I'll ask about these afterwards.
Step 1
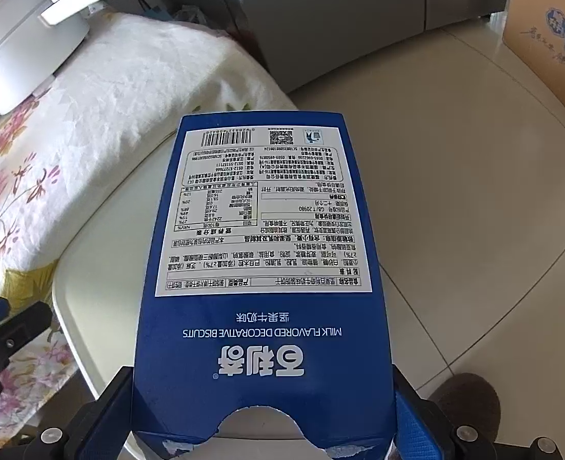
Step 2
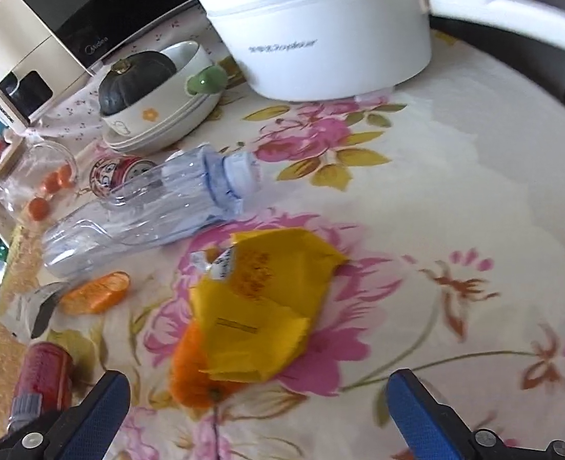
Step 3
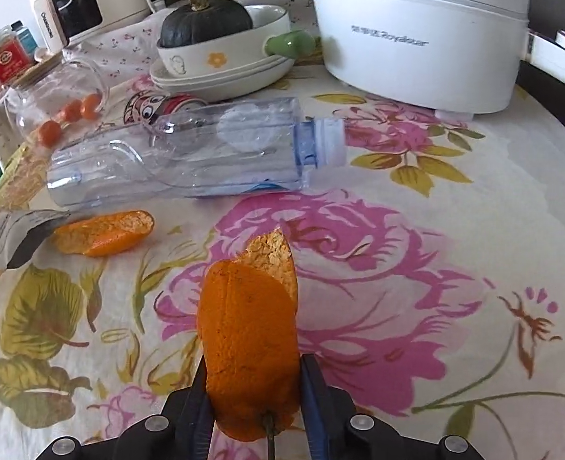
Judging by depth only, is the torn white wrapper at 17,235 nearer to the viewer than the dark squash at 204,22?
yes
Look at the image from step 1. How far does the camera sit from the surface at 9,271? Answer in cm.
roughly 19.6 cm
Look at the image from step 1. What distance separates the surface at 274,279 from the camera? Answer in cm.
roughly 10.9 cm
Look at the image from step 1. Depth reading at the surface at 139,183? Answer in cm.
roughly 25.6 cm
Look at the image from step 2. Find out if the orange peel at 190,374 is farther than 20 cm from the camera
no
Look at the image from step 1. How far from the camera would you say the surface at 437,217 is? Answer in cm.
roughly 44.9 cm
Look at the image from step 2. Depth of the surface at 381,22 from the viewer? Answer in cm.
roughly 21.2 cm
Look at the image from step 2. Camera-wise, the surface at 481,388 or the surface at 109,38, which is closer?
the surface at 481,388
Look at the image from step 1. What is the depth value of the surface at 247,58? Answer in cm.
roughly 23.8 cm
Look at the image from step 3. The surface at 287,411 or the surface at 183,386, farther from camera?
the surface at 183,386
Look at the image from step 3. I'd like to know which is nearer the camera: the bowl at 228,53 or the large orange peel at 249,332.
the large orange peel
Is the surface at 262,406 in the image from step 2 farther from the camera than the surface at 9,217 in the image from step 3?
no
